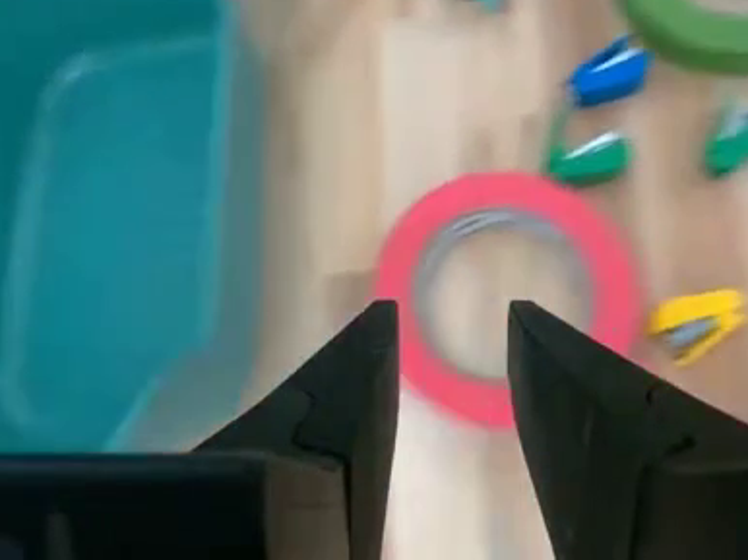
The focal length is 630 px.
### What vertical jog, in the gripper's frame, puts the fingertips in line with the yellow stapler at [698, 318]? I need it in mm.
79 mm down

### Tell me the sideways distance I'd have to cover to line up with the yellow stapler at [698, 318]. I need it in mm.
120 mm right

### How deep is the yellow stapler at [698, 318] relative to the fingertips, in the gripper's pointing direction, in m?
0.146 m

